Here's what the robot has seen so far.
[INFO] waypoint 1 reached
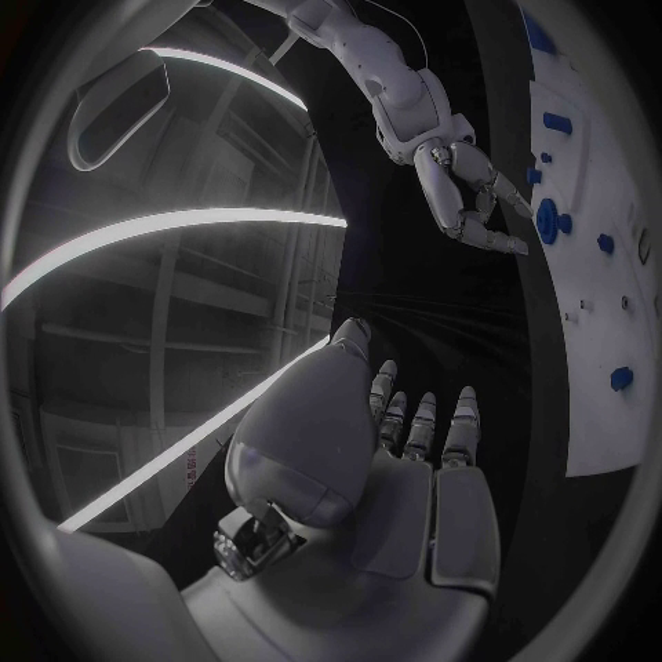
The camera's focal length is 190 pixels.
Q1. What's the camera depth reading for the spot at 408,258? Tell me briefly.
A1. Approximately 1.24 m.

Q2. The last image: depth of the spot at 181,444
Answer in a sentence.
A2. It's roughly 1.10 m from the lens.

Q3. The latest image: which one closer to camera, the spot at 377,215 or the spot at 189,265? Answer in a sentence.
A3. It's the spot at 377,215.

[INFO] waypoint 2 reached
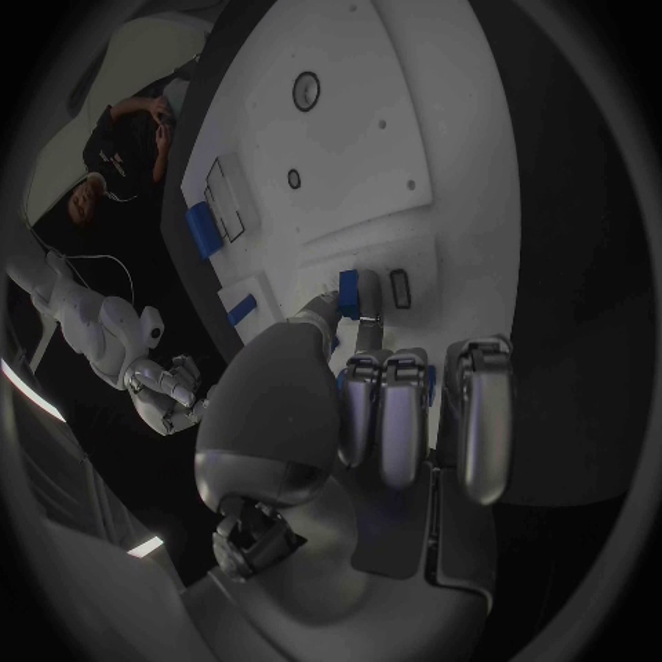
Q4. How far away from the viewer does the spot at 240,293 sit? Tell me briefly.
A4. 0.23 m, roughly.

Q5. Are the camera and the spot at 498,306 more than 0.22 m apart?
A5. No.

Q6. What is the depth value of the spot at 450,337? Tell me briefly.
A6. 0.12 m.

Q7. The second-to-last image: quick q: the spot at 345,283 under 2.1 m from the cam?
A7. Yes.

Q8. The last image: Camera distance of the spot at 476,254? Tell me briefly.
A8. Somewhere near 0.08 m.

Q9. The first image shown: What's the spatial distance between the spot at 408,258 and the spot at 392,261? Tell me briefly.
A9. Around 0.14 m, point to point.

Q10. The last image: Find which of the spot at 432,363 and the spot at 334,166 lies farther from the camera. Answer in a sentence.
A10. The spot at 432,363 is further away.

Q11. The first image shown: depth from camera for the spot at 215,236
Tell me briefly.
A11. 1.94 m, roughly.

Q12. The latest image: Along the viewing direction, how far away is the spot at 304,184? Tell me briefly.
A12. About 0.11 m from the camera.

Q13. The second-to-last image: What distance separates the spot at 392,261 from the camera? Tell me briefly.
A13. 1.34 m.

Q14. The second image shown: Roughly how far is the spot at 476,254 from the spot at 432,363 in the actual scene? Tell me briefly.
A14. Best guess: 0.08 m.

